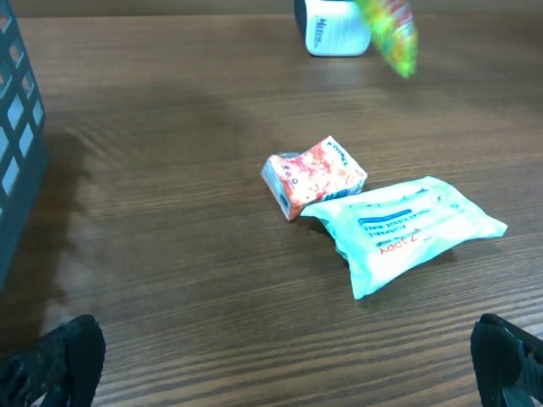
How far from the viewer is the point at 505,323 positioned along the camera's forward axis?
8.1cm

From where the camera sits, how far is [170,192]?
0.31 meters

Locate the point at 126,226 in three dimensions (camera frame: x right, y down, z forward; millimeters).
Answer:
(-108, 17, 280)

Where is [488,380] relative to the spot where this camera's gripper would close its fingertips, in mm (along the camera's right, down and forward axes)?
(48, 9, -10)

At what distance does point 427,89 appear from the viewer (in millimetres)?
443

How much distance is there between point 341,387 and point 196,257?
0.422ft

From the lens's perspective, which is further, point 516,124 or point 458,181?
point 516,124

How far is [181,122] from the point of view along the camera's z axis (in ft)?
1.22

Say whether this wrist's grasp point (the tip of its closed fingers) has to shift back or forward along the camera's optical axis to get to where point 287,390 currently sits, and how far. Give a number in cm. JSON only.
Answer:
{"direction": "forward", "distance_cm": 11.3}

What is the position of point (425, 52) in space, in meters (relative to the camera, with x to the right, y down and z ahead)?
(0.222, -0.217, 0.514)

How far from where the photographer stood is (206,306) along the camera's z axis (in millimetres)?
240

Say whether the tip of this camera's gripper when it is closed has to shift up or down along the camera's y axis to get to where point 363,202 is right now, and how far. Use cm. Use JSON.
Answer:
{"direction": "up", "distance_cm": 3.4}

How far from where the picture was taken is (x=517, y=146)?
1.236 ft

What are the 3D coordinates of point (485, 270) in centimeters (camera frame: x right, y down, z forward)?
(16.3, 5.1, 26.8)

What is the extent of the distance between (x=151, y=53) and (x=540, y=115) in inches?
18.92

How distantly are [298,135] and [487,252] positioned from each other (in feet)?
0.65

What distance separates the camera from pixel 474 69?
0.49 meters

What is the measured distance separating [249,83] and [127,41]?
0.18 m

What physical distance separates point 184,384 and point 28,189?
0.18 metres

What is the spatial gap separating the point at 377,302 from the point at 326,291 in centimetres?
3.6

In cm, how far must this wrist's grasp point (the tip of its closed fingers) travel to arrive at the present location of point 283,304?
15.2

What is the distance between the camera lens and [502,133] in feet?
1.28

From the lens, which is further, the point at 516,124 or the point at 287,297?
the point at 516,124

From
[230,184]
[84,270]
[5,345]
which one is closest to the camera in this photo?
[5,345]

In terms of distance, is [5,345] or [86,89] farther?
[86,89]

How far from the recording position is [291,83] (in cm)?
43.4

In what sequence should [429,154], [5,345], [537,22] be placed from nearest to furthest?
[5,345] < [429,154] < [537,22]
